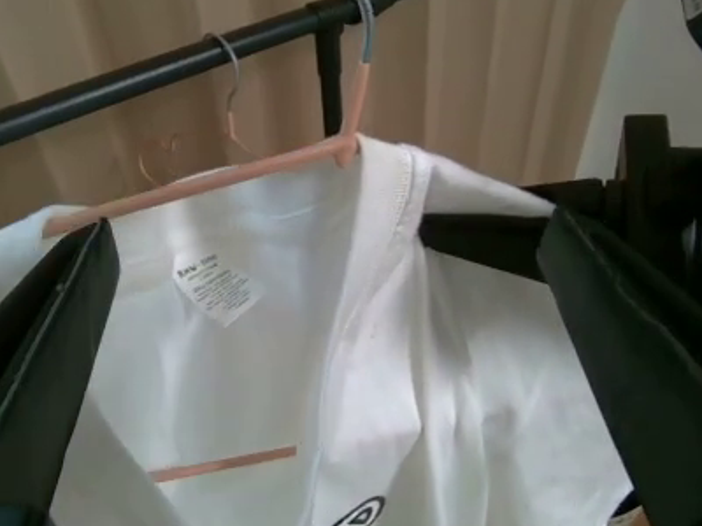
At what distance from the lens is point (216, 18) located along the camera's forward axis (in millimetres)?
589

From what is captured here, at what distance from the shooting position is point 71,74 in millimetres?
529

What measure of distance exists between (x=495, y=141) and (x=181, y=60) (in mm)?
764

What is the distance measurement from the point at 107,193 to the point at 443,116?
58.8 centimetres

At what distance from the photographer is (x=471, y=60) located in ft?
3.17

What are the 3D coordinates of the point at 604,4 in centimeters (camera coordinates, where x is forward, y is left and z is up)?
(108.7, -46.1, 47.6)

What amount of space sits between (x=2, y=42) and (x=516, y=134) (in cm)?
92.4

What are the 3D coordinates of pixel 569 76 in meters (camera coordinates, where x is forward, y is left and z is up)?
(1.145, -0.418, 0.363)

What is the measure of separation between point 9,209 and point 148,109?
191 mm

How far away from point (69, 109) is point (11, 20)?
0.419 ft

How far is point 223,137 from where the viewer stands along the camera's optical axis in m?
0.75

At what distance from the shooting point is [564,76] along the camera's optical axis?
1136 millimetres

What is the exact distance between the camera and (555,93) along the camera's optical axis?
45.26 inches

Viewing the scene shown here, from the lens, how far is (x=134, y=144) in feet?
2.13

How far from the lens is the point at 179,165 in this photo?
71.1cm

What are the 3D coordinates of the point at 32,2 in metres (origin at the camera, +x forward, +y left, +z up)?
(0.478, 0.287, 0.235)

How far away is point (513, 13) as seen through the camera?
95.6 centimetres
